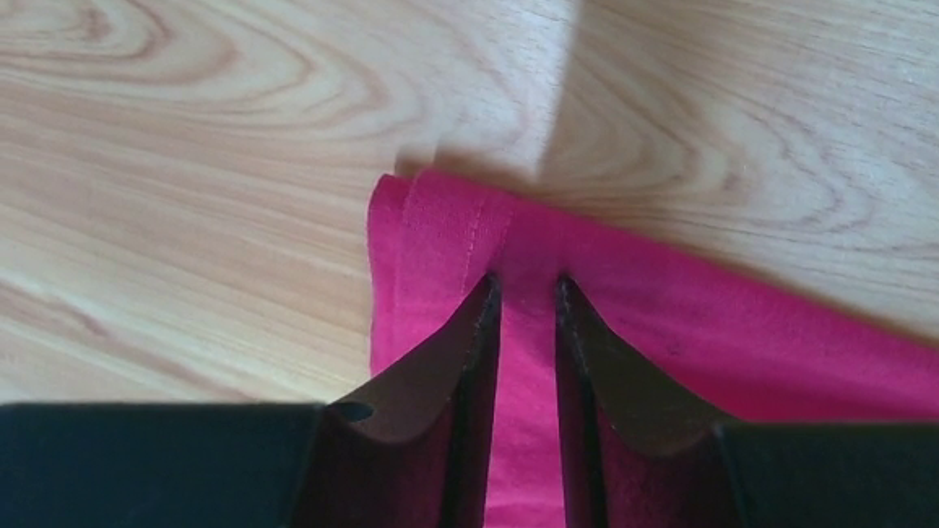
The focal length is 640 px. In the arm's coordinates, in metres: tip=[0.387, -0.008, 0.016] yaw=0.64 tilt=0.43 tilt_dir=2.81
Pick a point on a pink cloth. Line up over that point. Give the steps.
Pink cloth: pixel (764, 351)
Spot straight below the gripper: (526, 296)
Offset right in the picture ≈ 0.055 m
Offset up in the picture ≈ -0.006 m
Picture right, in the arm's axes = (cos(yaw), sin(yaw)) = (cos(0.64), sin(0.64)) = (0.802, 0.597)
Picture up, in the arm's axes = (-sin(yaw), cos(yaw)) = (-0.597, 0.802)
Move = offset right × picture right + offset up × picture up = 0.055 × (0.802, 0.597) + (-0.006) × (-0.597, 0.802) = (0.048, 0.028) m
Goal = tip + move = (0.387, -0.008) + (0.048, 0.028) = (0.435, 0.020) m
Distance to move = √(0.048² + 0.028²) = 0.056 m
Lined up before the move (within 0.02 m)? 0.056 ≥ 0.02, so no
